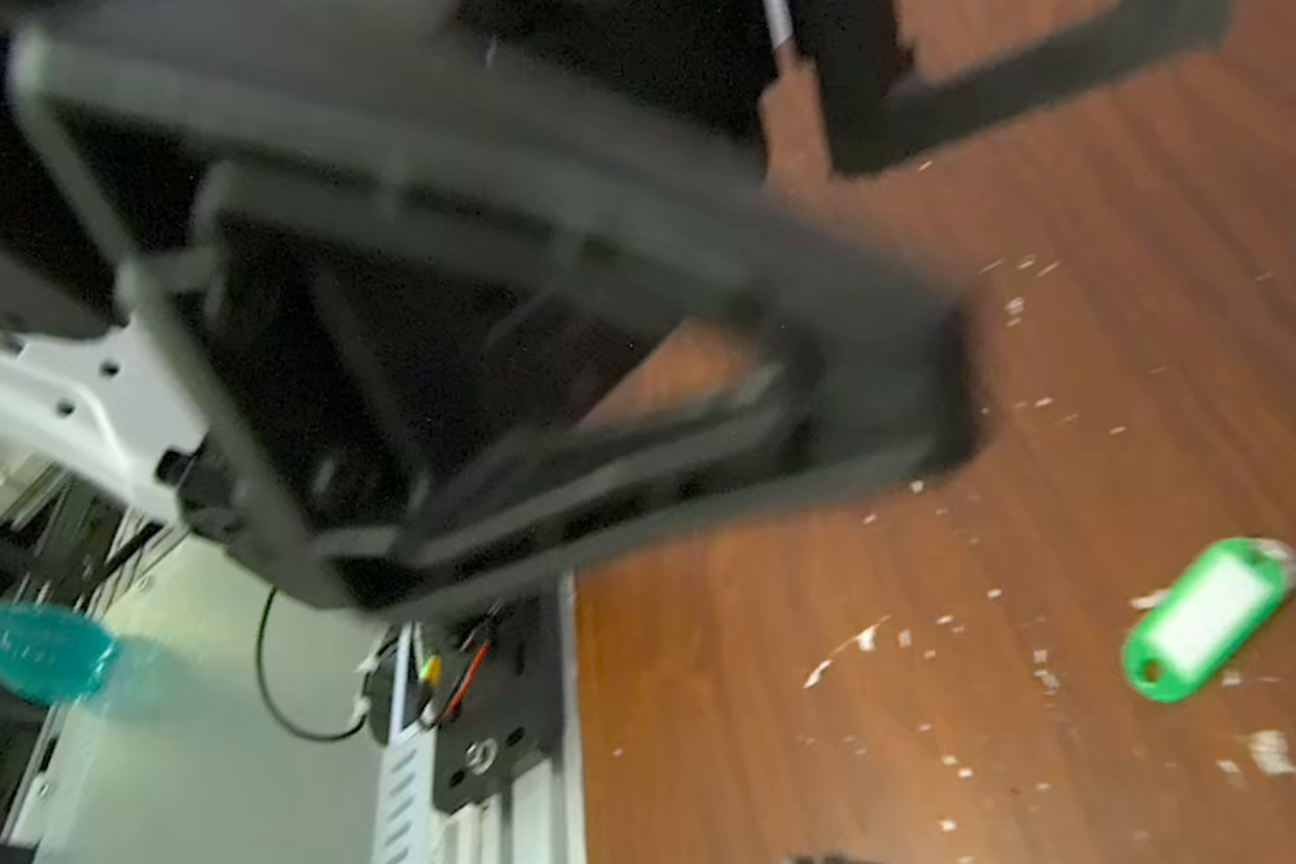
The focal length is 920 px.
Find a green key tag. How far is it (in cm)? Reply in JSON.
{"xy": [1245, 577], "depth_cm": 24.5}
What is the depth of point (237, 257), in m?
0.086
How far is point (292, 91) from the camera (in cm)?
7.5
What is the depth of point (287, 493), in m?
0.100
